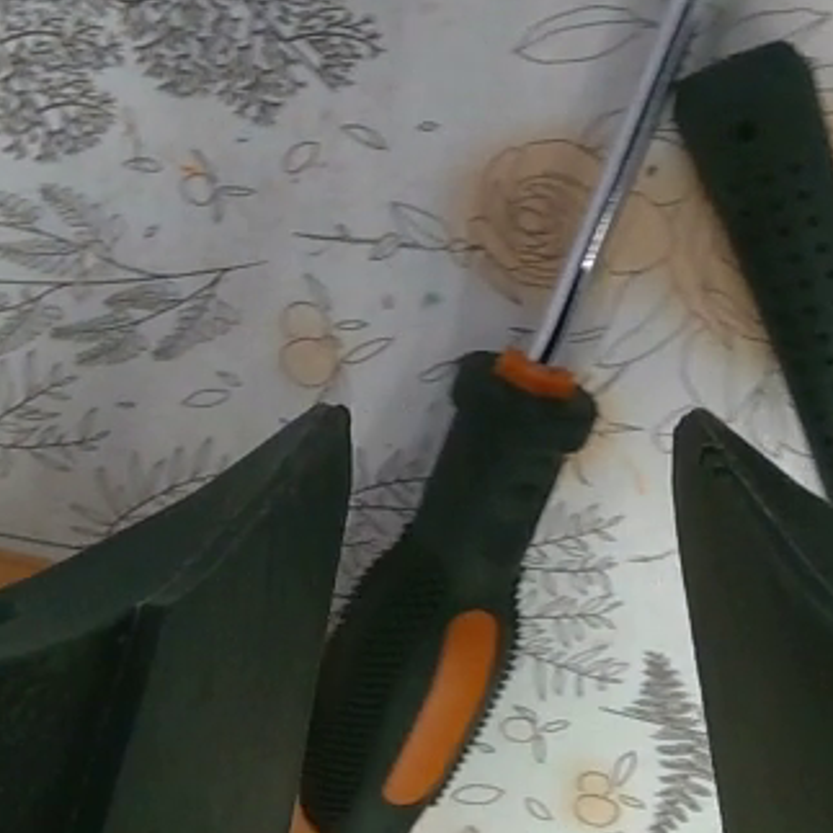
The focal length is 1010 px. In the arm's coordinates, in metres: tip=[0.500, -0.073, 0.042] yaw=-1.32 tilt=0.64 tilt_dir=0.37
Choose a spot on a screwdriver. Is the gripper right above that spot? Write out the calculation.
Screwdriver: pixel (419, 651)
Spot straight below the gripper: (515, 401)
Error right in the image ≈ -0.015 m
Error up in the image ≈ -0.042 m
Image right, in the arm's axes = (cos(yaw), sin(yaw)) = (cos(-1.32), sin(-1.32)) = (0.248, -0.969)
Image up, in the arm's axes = (-sin(yaw), cos(yaw)) = (0.969, 0.248)
Move = error right * image right + error up * image up = -0.015 * (0.248, -0.969) + (-0.042) * (0.969, 0.248) = (-0.044, 0.004) m
Goal = tip + move = (0.500, -0.073) + (-0.044, 0.004) = (0.456, -0.069) m
Distance to move = sqrt((-0.044)^2 + 0.004^2) = 0.044 m
Lined up (within 0.02 m)? 0.044 >= 0.02, so no
